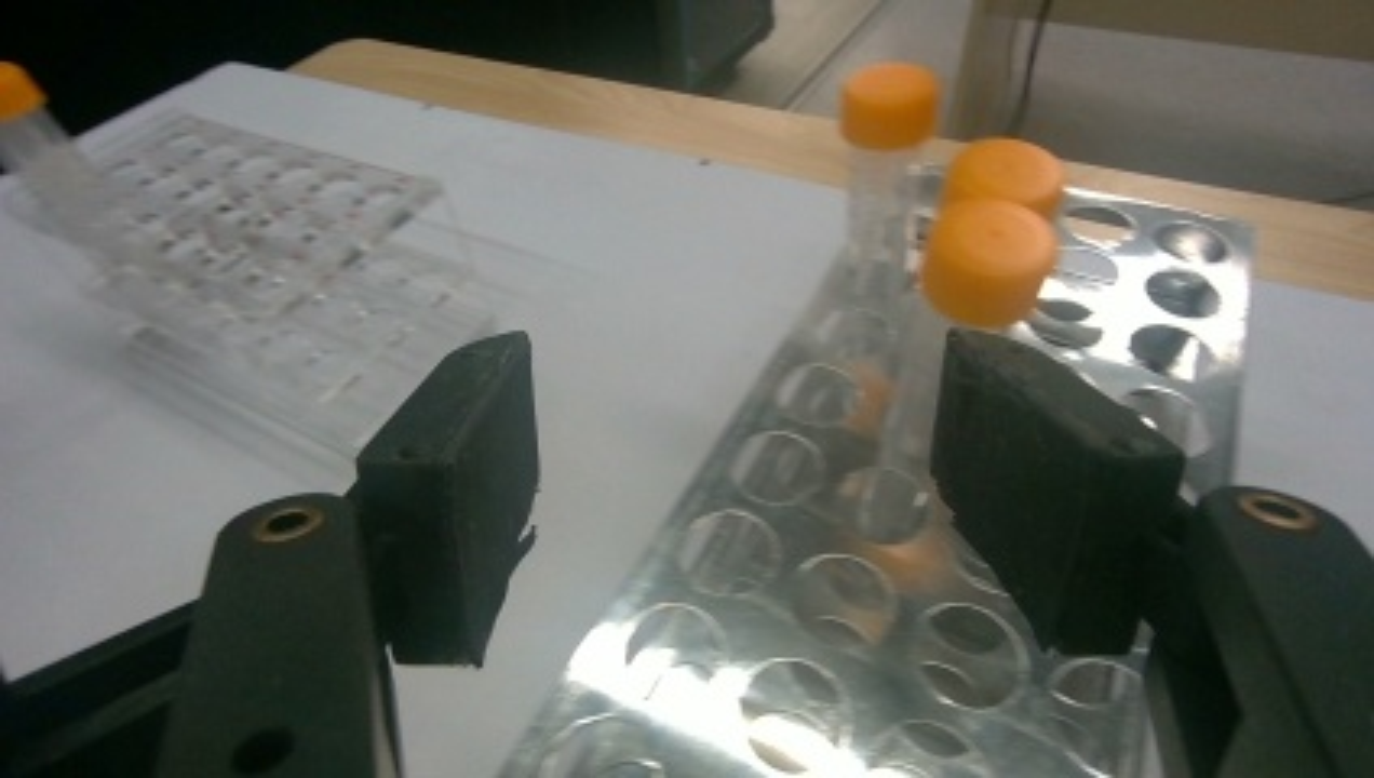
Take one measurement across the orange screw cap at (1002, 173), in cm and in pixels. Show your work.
True size ≈ 2.0 cm
Opposite edges: (950, 167), (1066, 182)
Apparent size = √((1066 - 950)² + (182 - 167)²) = 117 px
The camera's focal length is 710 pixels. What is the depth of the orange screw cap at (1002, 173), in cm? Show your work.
Depth = focal length · true size / apparent size = 710 · 2.0 / 117 = 12.1 cm
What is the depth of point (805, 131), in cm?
43.3
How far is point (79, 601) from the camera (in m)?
0.23
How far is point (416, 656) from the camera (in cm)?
7.6
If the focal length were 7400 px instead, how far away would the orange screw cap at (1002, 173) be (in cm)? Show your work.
Depth = focal length · true size / apparent size = 7400 · 2.0 / 117 = 126.5 cm
